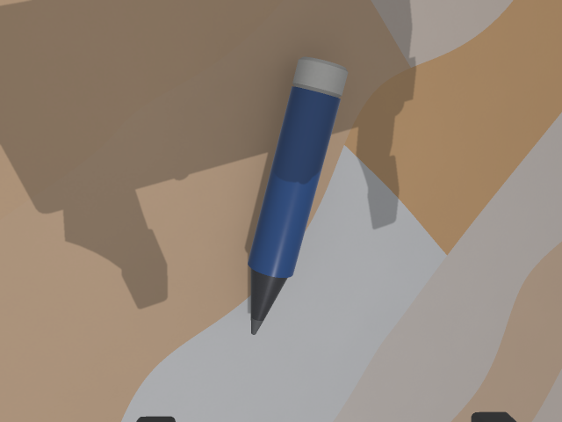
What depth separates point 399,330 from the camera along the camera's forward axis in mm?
199

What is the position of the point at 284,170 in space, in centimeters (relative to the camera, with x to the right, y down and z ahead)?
(0.1, -1.2, 14.7)

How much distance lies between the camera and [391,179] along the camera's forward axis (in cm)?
17.7

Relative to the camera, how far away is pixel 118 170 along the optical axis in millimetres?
141

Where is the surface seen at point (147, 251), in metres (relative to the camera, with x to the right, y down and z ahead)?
(-0.041, 0.013, 0.151)

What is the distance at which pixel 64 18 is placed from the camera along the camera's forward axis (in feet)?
0.41

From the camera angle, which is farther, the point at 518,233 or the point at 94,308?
the point at 518,233

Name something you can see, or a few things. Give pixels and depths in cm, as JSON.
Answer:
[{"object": "marker", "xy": [293, 179], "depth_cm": 14.6}]

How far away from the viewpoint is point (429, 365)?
21.1 centimetres

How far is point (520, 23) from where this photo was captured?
0.18 meters

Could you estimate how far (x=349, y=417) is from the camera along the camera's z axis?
0.20 m

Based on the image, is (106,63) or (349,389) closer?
(106,63)

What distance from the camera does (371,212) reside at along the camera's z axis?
17.8 cm

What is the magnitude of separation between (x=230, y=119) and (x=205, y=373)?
0.286 ft

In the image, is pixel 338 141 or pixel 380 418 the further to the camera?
pixel 380 418

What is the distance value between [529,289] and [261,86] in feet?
0.51

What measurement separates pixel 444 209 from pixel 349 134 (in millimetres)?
53

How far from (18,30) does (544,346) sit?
9.77 inches
